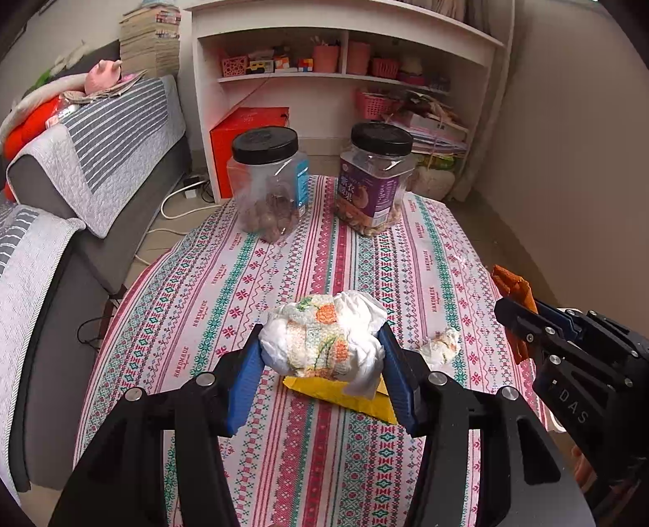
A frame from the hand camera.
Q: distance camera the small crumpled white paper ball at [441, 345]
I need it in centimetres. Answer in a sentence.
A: The depth of the small crumpled white paper ball at [441, 345] is 25.9 cm.
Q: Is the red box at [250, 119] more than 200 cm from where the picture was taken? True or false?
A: False
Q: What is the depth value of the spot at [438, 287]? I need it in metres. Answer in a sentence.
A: In camera coordinates, the spot at [438, 287] has a depth of 0.349 m.
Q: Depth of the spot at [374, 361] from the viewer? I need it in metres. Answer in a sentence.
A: The range from the camera to the spot at [374, 361] is 0.095 m.
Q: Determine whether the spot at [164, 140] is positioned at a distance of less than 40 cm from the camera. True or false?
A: False
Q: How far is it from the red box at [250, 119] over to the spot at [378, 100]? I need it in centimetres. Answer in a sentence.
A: The straight-line distance between the red box at [250, 119] and the spot at [378, 100] is 52.0 cm.
